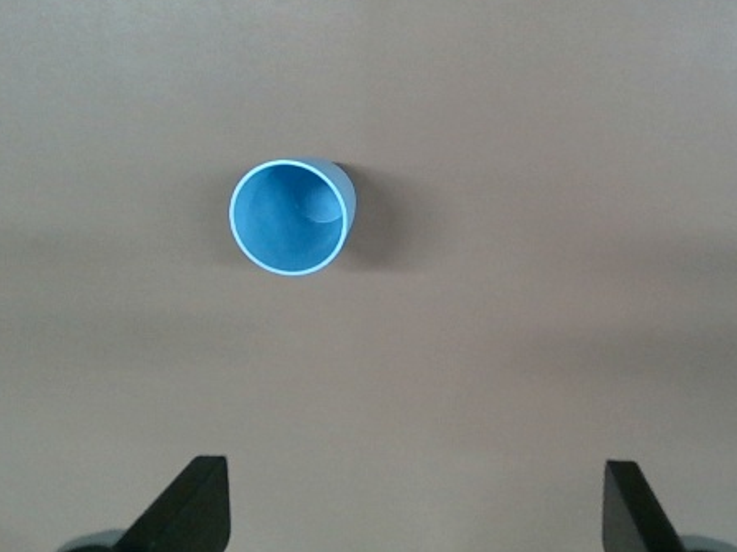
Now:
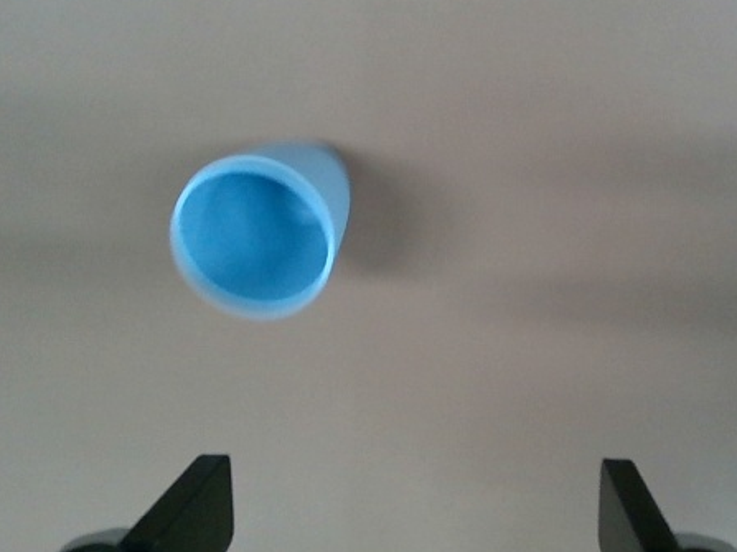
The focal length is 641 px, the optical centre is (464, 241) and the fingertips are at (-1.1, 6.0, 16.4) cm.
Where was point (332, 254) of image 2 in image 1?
[343, 235]
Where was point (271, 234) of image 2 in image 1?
[293, 226]
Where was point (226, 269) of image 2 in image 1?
[261, 243]
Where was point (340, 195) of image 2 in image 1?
[348, 193]
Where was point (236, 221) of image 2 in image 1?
[270, 211]
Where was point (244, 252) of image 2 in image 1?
[274, 235]
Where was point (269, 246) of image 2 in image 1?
[291, 234]
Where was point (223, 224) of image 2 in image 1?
[259, 212]
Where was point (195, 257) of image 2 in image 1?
[239, 232]
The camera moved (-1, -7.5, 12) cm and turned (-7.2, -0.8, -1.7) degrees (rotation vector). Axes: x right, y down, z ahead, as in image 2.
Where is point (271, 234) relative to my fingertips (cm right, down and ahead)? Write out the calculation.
In image 1: (293, 226)
Lens distortion: small
Corrected for the turn = (293, 226) rotated by (7.2, 0.8, 1.7) degrees = (302, 140)
Shift in y = 140 − 234 = -94 px
Pixels from centre = 140 − 241 = -101 px
Depth = (focal length × move down − pixels from centre × move ahead) ÷ shift = (641 × (-7.5) − (-101) × 12) ÷ (-94) = (-4807.5 − (-1212)) ÷ (-94) = -3595.5 ÷ (-94) = 38.2 cm
Right of the camera = (x − centre x) × depth ÷ focal length = (271 − 464) × 38.2 ÷ 641 = -11.5 cm
Down from the camera = (y − centre y) × depth ÷ focal length = (234 − 241) × 38.2 ÷ 641 = -0.4 cm
Offset = (right, down, depth) − fingertips = (-11.5, -0.4, 38.2) − (-1.1, 6.0, 16.4) = (-10.4, -6.4, 21.8) cm
Between the fingers? no
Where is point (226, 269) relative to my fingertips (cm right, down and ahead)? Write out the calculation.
In image 1: (261, 243)
Lens distortion: small
Corrected for the turn = (261, 243) rotated by (7.2, 0.8, 1.7) degrees = (270, 156)
Shift in y = 156 − 269 = -113 px
Pixels from centre = 156 − 241 = -85 px
Depth = (focal length × move down − pixels from centre × move ahead) ÷ shift = (641 × (-7.5) − (-85) × 12) ÷ (-113) = (-4807.5 − (-1020)) ÷ (-113) = -3787.5 ÷ (-113) = 33.5 cm
Right of the camera = (x − centre x) × depth ÷ focal length = (226 − 464) × 33.5 ÷ 641 = -12.4 cm
Down from the camera = (y − centre y) × depth ÷ focal length = (269 − 241) × 33.5 ÷ 641 = 1.5 cm
Offset = (right, down, depth) − fingertips = (-12.4, 1.5, 33.5) − (-1.1, 6.0, 16.4) = (-11.3, -4.5, 17.1) cm
Between the fingers? no
